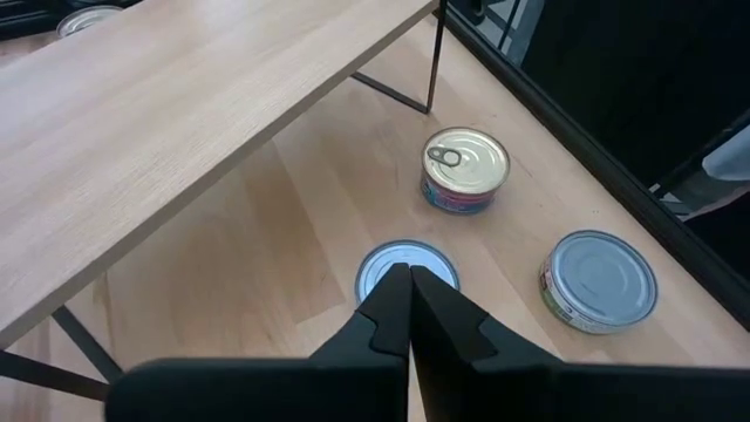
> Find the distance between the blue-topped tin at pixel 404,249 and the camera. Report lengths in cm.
32.2 cm
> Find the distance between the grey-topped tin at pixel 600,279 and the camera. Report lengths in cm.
30.6 cm
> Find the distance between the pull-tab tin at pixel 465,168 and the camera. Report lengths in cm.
36.0 cm
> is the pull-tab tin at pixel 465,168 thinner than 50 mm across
no
